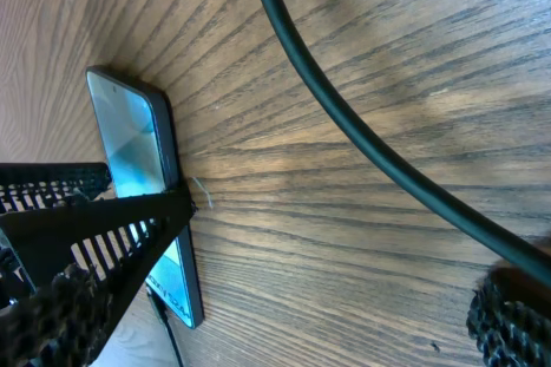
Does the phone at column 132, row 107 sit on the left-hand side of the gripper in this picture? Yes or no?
Yes
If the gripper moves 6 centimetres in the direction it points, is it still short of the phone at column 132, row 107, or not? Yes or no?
Yes
